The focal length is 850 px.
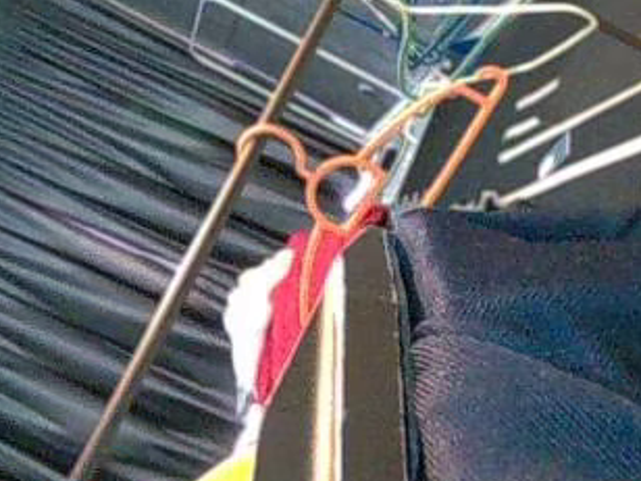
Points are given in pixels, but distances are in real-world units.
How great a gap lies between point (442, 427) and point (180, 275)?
726 millimetres

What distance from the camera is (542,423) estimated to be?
0.07 m

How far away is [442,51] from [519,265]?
83.6cm

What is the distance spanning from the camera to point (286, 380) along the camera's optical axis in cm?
8.5

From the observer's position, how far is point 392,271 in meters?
0.09

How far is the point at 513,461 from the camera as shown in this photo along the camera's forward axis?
0.07 meters

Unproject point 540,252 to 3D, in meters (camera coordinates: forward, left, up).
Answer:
(0.090, -0.023, -0.001)

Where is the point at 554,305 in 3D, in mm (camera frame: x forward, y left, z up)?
(82, -23, -6)

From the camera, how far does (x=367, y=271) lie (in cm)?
8.8

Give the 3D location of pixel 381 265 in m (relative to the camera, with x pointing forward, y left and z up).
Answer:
(0.086, -0.006, -0.002)

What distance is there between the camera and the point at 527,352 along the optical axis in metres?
0.08

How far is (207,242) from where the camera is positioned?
2.611 feet

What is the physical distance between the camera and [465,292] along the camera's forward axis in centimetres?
8.5

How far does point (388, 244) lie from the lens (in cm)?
8.8
